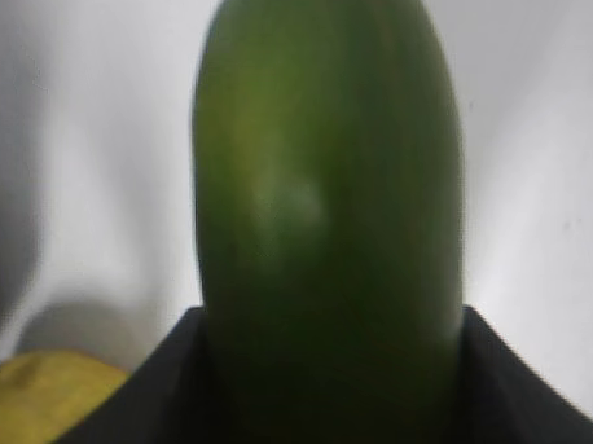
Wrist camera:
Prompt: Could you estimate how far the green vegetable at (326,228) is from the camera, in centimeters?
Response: Approx. 8.2 centimeters.

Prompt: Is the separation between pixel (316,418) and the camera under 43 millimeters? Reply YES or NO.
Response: NO.

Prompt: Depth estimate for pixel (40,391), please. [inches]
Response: Approx. 7.6 inches.

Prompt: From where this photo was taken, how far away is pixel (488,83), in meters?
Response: Approx. 0.183 meters.

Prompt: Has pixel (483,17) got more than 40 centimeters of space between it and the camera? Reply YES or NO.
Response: NO.

